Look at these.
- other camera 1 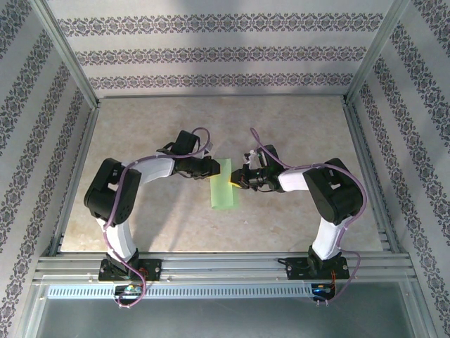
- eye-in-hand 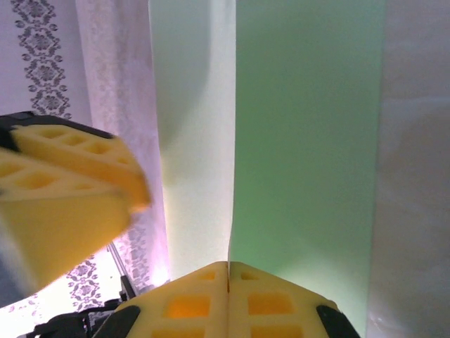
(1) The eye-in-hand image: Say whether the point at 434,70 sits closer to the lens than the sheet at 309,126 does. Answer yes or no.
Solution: Yes.
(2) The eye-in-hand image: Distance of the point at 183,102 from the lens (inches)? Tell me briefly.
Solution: Somewhere near 7.2 inches.
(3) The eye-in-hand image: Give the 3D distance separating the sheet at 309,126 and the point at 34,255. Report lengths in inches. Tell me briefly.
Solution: 3.8 inches or so.
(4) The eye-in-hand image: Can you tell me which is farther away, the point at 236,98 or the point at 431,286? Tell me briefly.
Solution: Looks like the point at 236,98.
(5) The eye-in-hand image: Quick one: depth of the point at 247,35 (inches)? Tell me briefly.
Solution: Depth: 4.6 inches.
